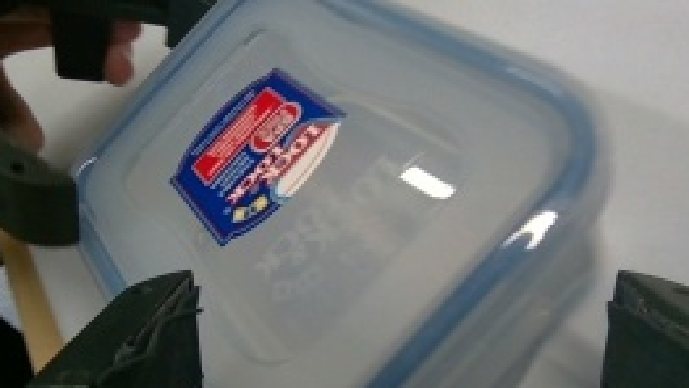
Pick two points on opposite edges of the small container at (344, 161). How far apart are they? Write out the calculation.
Actual size ≈ 12.5 cm
Edge pixels: (141, 87), (517, 381)
Size in pixels = sqrt((517 - 141)^2 + (381 - 87)^2) = 477 px
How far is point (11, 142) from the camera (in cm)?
12.9
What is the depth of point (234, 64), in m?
0.142
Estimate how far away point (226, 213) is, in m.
0.119
